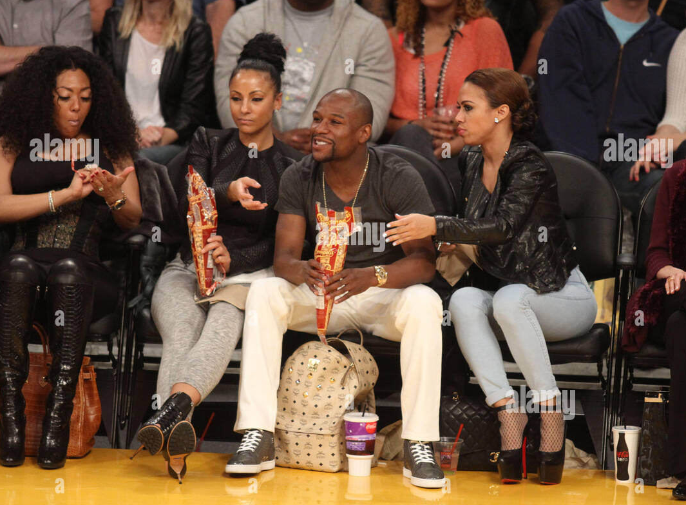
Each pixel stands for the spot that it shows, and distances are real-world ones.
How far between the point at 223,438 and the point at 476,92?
181 centimetres

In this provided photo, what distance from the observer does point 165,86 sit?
31.9 feet

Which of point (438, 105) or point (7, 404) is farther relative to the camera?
point (438, 105)

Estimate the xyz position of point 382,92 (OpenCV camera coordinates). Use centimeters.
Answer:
(19, -75, 950)

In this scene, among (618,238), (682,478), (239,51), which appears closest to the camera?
(682,478)

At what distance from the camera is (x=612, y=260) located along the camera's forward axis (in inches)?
313

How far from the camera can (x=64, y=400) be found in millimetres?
6911

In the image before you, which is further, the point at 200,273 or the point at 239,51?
the point at 239,51

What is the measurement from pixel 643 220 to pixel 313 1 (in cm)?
238

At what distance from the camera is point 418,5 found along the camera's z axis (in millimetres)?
9881

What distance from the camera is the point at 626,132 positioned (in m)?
9.55

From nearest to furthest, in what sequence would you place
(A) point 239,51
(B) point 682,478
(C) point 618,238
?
(B) point 682,478, (C) point 618,238, (A) point 239,51

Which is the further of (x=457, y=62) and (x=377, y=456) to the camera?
(x=457, y=62)

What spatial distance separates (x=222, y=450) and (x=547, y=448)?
1.52 meters

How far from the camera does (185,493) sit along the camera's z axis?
20.7ft

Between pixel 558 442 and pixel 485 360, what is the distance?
15.2 inches

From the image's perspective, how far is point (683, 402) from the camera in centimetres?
670

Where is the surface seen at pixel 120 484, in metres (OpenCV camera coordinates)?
(-0.72, 0.75, 6.52)

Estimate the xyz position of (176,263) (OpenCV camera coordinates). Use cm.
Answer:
(-67, 4, 805)

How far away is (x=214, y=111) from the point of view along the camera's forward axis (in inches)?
400

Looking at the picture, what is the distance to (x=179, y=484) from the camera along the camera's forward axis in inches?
259

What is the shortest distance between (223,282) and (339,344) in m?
0.62

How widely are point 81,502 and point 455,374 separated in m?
1.98
